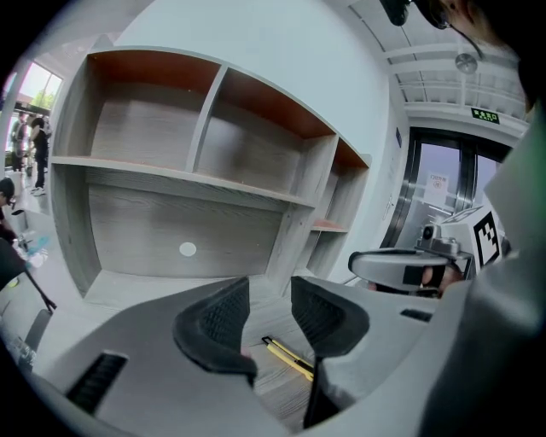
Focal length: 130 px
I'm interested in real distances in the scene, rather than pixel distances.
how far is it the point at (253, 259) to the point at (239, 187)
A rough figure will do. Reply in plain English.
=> The distance from the point at (253, 259) to the point at (239, 187) is 13in.
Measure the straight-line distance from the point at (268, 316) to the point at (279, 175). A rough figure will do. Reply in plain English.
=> The distance of the point at (268, 316) from the point at (279, 175) is about 17in.
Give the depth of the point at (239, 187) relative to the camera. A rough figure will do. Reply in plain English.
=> The distance between the lens and the point at (239, 187) is 9in.
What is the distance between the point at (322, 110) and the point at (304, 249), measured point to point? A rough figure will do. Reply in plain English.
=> Measured in 3D, the distance from the point at (322, 110) to the point at (304, 249) is 24in.
